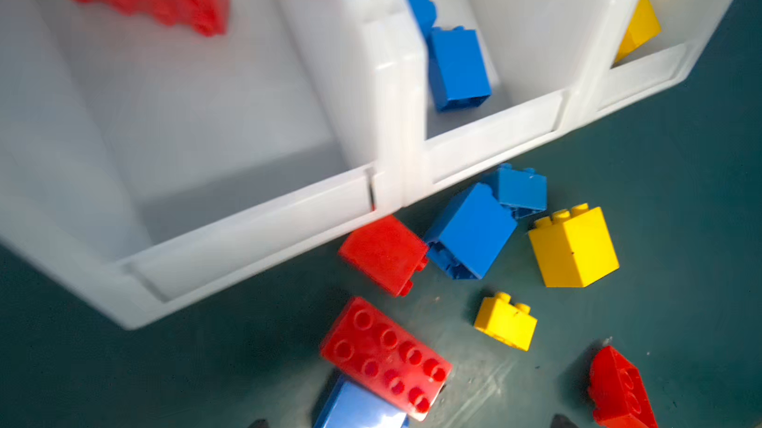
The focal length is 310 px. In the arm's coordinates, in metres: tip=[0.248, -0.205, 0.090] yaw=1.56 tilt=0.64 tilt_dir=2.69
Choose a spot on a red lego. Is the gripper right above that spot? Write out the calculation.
Red lego: at (369, 347)
Where the gripper would land: (365, 369)
Error right in the picture ≈ 0.002 m
Error up in the picture ≈ 0.009 m
Picture right, in the arm's axes = (cos(yaw), sin(yaw)) = (cos(1.56), sin(1.56)) = (0.011, 1.000)
Picture up, in the arm's axes = (-sin(yaw), cos(yaw)) = (-1.000, 0.011)
Move = error right × picture right + error up × picture up = 0.002 × (0.011, 1.000) + 0.009 × (-1.000, 0.011) = (-0.009, 0.002) m
Goal = tip + move = (0.248, -0.205) + (-0.009, 0.002) = (0.239, -0.203) m
Length of the move = √((-0.009)² + 0.002²) = 0.009 m
Lined up (within 0.02 m)? 0.009 < 0.02, so yes
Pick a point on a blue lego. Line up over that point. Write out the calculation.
Blue lego: at (472, 228)
Where the gripper would land: (365, 369)
Error right in the picture ≈ 0.053 m
Error up in the picture ≈ 0.066 m
Picture right, in the arm's axes = (cos(yaw), sin(yaw)) = (cos(1.56), sin(1.56)) = (0.011, 1.000)
Picture up, in the arm's axes = (-sin(yaw), cos(yaw)) = (-1.000, 0.011)
Move = error right × picture right + error up × picture up = 0.053 × (0.011, 1.000) + 0.066 × (-1.000, 0.011) = (-0.065, 0.054) m
Goal = tip + move = (0.248, -0.205) + (-0.065, 0.054) = (0.183, -0.151) m
Length of the move = √((-0.065)² + 0.054²) = 0.085 m
Lined up before the move (within 0.02 m)? 0.085 ≥ 0.02, so no
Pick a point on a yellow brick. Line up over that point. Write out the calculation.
Yellow brick: at (572, 244)
Where the gripper would land: (365, 369)
Error right in the picture ≈ 0.118 m
Error up in the picture ≈ 0.059 m
Picture right, in the arm's axes = (cos(yaw), sin(yaw)) = (cos(1.56), sin(1.56)) = (0.011, 1.000)
Picture up, in the arm's axes = (-sin(yaw), cos(yaw)) = (-1.000, 0.011)
Move = error right × picture right + error up × picture up = 0.118 × (0.011, 1.000) + 0.059 × (-1.000, 0.011) = (-0.058, 0.119) m
Goal = tip + move = (0.248, -0.205) + (-0.058, 0.119) = (0.190, -0.086) m
Length of the move = √((-0.058)² + 0.119²) = 0.132 m
Lined up before the move (within 0.02 m)? 0.132 ≥ 0.02, so no
